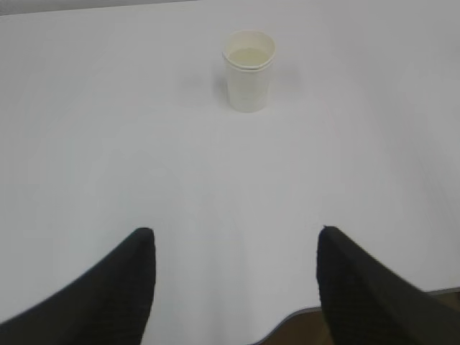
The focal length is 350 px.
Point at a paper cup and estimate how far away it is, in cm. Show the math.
Pixel: (248, 53)
Endpoints: (240, 111), (252, 30)
Apparent size = sqrt((252 - 240)^2 + (111 - 30)^2) = 82 px
True size: about 10.4 cm
Distance from the camera = focal length * true size / apparent size = 350 * 10.4 / 82 = 44.4 cm
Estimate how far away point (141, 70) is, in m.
0.55
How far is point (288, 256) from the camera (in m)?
0.37
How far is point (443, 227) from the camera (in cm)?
38.5
